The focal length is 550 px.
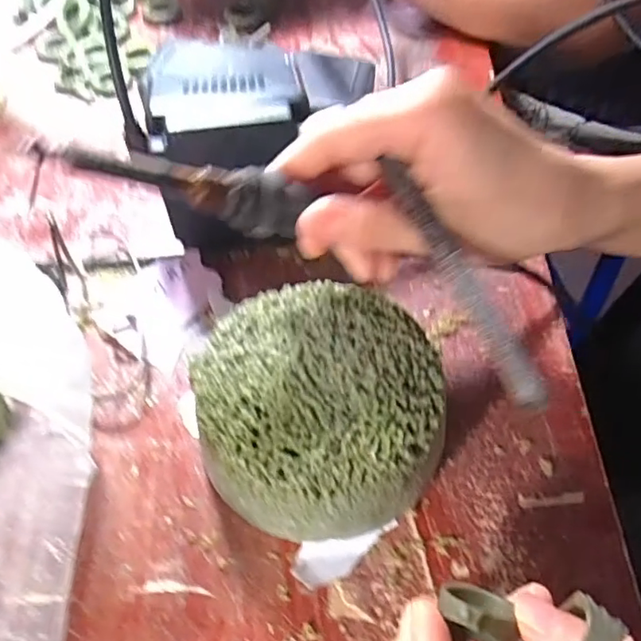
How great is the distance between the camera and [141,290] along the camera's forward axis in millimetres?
300

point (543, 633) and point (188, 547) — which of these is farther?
point (188, 547)

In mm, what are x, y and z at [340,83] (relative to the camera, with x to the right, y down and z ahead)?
(12, -136, 353)

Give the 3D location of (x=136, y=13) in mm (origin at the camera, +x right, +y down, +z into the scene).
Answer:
(-144, -234, 477)

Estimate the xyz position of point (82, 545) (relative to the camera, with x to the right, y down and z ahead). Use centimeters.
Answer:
(-10.2, 9.7, 22.4)

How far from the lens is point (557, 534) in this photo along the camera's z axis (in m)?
0.22

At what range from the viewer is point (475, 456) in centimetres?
24.6

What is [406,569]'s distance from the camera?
21.5 cm

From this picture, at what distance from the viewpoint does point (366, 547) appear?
220 mm

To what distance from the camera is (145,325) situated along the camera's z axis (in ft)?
0.94

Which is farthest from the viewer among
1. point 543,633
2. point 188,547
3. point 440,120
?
point 188,547

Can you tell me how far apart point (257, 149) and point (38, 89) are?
235 millimetres

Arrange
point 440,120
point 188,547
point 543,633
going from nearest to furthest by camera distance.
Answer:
point 543,633 < point 440,120 < point 188,547

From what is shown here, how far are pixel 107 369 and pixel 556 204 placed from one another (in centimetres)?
21.5

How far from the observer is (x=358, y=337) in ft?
0.76

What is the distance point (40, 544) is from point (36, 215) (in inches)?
8.07

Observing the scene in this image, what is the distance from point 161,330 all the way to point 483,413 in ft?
0.55

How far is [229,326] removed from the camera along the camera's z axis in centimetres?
24.0

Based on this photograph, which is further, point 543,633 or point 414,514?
point 414,514

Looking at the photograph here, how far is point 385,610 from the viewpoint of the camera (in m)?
0.21

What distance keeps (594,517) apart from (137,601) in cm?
19.6

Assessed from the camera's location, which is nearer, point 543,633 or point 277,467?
point 543,633
